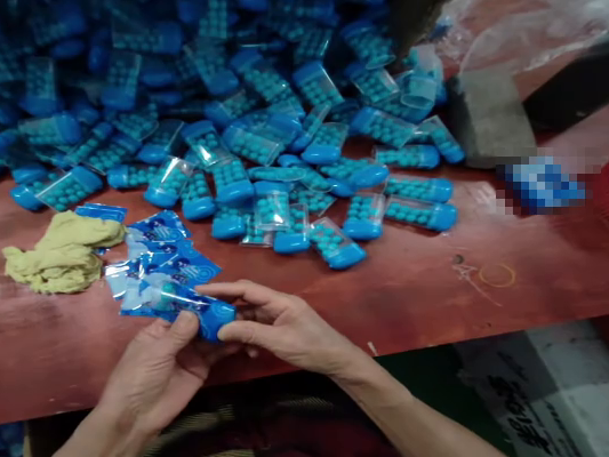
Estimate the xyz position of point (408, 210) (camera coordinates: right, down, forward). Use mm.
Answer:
(104, -21, 421)

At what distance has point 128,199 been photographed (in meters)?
0.382

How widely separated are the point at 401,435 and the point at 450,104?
0.461m

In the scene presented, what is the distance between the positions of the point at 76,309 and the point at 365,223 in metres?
0.319

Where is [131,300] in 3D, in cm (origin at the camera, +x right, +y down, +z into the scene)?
(-17.0, 9.3, 32.1)

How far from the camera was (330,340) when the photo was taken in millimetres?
252

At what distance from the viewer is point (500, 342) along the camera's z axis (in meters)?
0.895

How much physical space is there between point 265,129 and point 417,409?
36.6cm

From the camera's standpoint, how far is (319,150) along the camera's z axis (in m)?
0.421

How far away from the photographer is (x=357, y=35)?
45.2 cm

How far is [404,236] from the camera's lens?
416 millimetres

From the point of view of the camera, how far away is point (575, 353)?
82.9 centimetres

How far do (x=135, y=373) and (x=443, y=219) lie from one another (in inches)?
13.86

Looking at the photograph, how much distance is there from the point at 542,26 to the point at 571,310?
35.1 cm

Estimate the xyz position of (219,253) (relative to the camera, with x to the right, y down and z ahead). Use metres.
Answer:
(-0.090, 0.036, 0.368)

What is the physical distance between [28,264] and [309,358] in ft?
0.982

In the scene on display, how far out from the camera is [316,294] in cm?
36.3

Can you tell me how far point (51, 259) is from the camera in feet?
1.017
